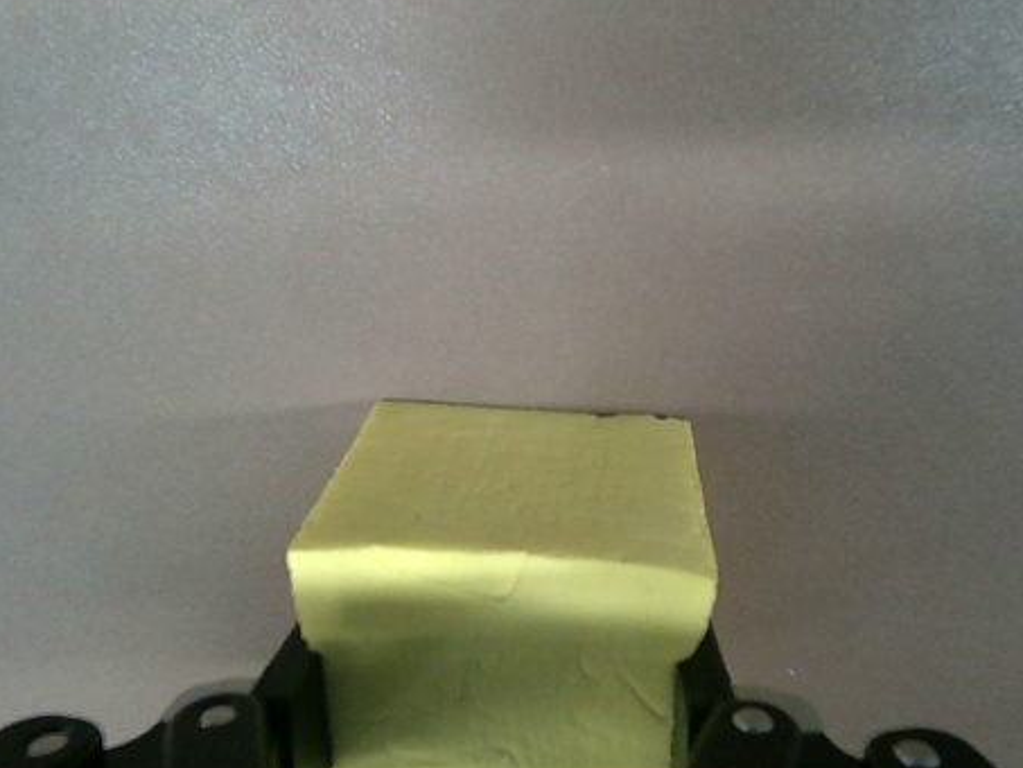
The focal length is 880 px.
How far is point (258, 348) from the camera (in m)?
0.18
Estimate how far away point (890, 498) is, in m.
0.19
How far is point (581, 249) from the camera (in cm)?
17.2
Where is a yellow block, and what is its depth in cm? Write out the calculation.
Location: (502, 568)
Edges: (303, 634), (701, 634)
Size in pixels = 701 − 303 = 398 px
Physical size ≈ 5.9 cm
Distance = focal length × physical size / size in pixels = 880 × 5.9 / 398 = 13.0 cm
